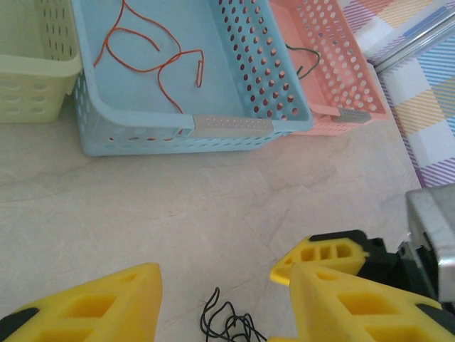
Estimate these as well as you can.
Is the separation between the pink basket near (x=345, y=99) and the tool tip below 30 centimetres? no
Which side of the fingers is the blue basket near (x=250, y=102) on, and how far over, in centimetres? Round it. right: 3 centimetres
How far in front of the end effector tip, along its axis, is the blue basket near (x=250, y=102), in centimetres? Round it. ~27 centimetres
